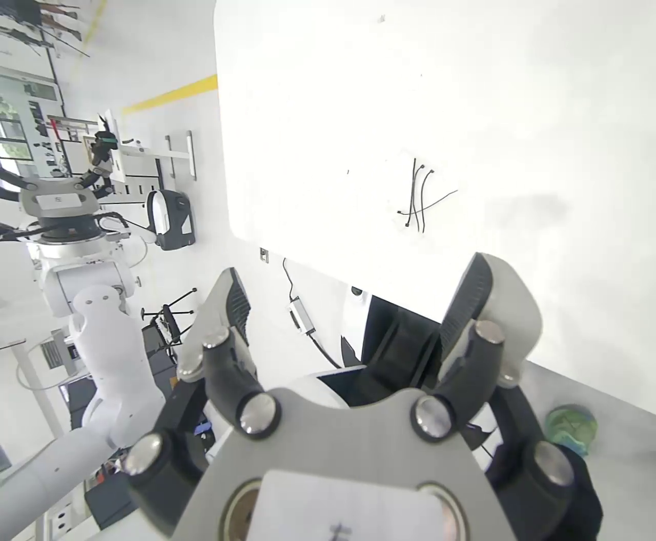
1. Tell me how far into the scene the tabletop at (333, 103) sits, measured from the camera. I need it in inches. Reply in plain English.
About 15.5 inches.
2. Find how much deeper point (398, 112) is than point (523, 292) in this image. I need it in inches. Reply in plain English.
Close to 9.5 inches.
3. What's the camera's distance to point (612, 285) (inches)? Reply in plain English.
Point (612, 285) sits about 8.9 inches away.
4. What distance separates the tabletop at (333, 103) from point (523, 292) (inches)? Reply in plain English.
I'd say 16.7 inches.
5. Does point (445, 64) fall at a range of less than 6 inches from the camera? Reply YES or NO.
NO
